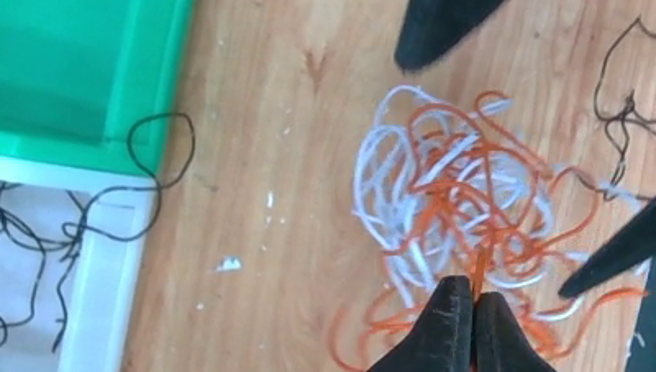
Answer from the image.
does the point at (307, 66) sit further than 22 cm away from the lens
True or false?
true

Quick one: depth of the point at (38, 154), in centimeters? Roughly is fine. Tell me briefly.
The depth of the point at (38, 154) is 35 cm.

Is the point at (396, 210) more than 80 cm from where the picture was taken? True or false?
false

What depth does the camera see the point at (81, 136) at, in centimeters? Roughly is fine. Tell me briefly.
The point at (81, 136) appears at a camera distance of 41 cm.

